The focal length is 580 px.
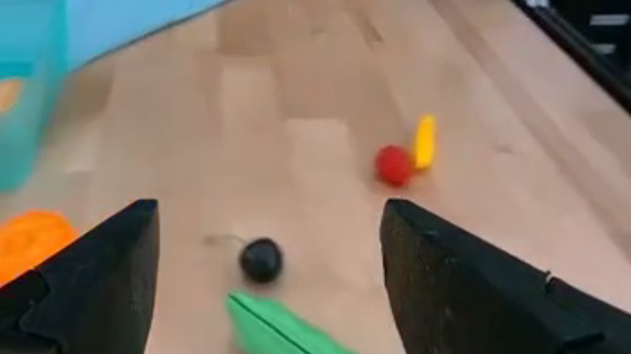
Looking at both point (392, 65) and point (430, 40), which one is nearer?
point (392, 65)

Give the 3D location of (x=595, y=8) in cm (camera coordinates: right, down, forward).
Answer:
(34.2, -21.1, 76.4)

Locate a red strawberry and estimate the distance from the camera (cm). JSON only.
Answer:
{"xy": [394, 164], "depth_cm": 39.8}

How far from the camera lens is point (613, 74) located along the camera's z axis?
0.550 metres

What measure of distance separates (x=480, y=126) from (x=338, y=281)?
0.198 metres

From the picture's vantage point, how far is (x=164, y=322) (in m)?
0.303

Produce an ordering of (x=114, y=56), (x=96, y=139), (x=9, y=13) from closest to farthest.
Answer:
(x=96, y=139) < (x=9, y=13) < (x=114, y=56)

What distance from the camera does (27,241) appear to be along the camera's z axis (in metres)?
0.282

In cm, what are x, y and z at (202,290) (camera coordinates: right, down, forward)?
(-6.3, 6.2, 32.2)

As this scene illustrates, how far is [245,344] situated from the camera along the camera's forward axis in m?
0.281

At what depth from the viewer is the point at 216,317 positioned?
0.311 metres

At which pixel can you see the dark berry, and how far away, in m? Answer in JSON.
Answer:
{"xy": [263, 261], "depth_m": 0.321}

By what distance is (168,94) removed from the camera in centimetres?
46.2

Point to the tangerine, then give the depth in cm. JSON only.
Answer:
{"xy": [26, 245], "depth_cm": 28.0}

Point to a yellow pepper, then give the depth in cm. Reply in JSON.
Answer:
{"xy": [425, 139], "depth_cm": 42.9}

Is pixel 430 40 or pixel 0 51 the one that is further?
pixel 430 40

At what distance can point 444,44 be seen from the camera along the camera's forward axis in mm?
569

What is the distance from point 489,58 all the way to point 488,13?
0.333 feet

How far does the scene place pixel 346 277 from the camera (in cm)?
34.2

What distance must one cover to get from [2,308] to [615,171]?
454mm

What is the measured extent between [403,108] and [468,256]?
40.1 cm
